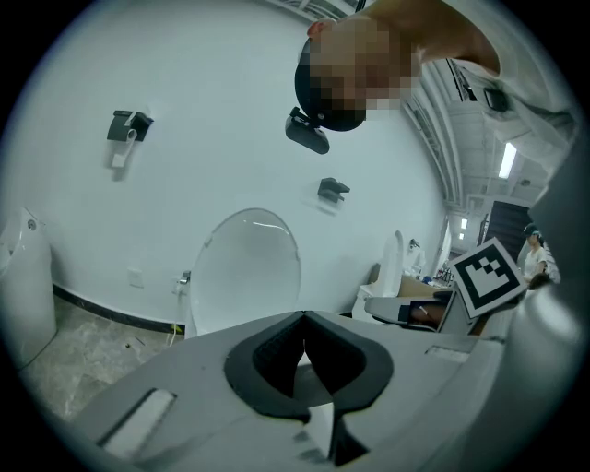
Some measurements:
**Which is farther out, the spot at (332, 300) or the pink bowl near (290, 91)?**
No pink bowl in view

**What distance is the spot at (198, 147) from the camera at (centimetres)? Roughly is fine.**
Approximately 48 centimeters

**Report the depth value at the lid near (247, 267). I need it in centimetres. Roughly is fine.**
Approximately 40 centimeters

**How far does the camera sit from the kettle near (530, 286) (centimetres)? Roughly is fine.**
Not in this picture

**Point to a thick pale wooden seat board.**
No thick pale wooden seat board visible

